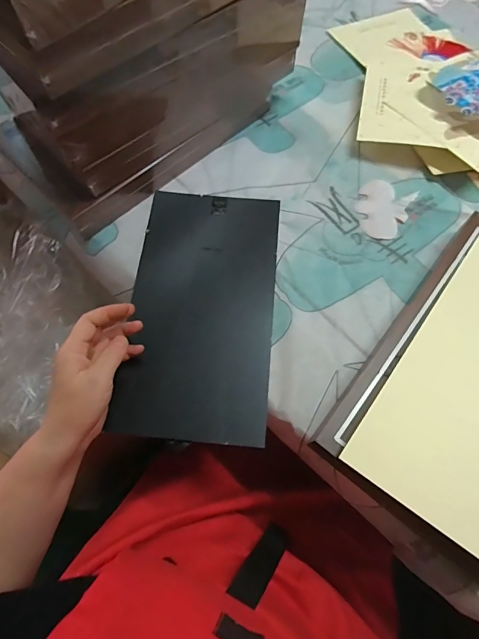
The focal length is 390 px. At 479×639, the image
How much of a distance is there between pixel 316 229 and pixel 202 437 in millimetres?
301

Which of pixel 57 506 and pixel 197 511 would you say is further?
pixel 197 511

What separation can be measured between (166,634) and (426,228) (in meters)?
0.52

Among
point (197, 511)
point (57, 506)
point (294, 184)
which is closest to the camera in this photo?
point (57, 506)

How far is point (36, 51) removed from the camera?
0.31 meters

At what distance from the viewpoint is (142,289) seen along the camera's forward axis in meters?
0.48

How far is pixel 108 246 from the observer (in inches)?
19.94

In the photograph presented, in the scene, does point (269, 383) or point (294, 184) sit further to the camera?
point (294, 184)

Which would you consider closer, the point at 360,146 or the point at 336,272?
the point at 336,272

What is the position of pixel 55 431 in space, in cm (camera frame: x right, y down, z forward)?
(-15.9, 9.7, 33.7)

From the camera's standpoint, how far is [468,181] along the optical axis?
55.9 cm

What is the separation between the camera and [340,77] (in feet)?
2.08

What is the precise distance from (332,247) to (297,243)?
1.76 inches

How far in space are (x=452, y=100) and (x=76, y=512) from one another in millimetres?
766

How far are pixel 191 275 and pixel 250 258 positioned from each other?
0.08m

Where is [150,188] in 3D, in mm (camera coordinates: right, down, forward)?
(-121, -179, 532)

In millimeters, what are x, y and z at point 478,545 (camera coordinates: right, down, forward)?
(194, 183, 317)

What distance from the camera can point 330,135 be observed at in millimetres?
584

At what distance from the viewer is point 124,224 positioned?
20.19 inches

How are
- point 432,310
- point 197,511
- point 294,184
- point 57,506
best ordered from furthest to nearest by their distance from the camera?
point 294,184
point 197,511
point 432,310
point 57,506

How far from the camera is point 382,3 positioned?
2.392ft

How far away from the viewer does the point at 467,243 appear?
0.46 metres

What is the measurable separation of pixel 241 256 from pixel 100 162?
197mm
